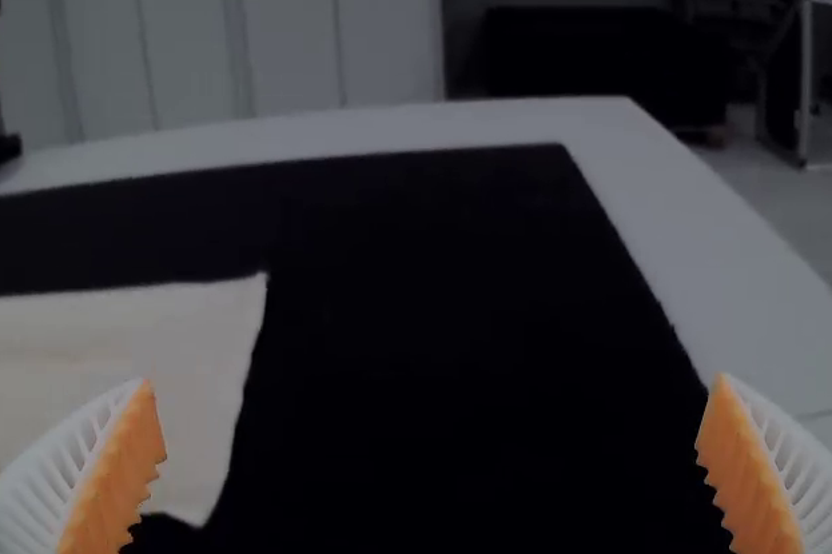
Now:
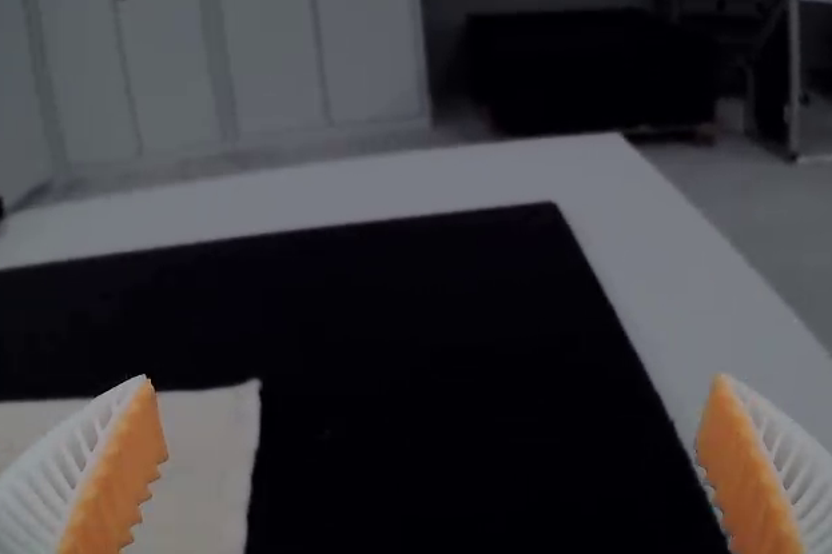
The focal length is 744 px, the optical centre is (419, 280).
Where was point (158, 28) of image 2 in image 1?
[179, 6]
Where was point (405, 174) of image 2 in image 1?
[418, 119]
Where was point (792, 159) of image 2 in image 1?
[801, 166]
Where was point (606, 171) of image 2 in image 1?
[614, 125]
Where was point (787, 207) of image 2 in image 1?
[794, 206]
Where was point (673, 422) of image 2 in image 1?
[674, 325]
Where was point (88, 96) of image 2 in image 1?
[106, 70]
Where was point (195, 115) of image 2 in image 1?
[212, 93]
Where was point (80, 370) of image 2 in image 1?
[88, 269]
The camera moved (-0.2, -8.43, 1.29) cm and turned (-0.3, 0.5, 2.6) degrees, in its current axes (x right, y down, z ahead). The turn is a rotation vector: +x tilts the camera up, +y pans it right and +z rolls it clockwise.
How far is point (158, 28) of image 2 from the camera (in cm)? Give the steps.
Match in image 1: (179, 6)
Lens distortion: too large to triangulate
Estimated depth ≈ 318.6 cm
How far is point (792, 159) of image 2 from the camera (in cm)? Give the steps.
Match in image 1: (801, 166)
Lens distortion: too large to triangulate
Estimated depth ≈ 288.1 cm
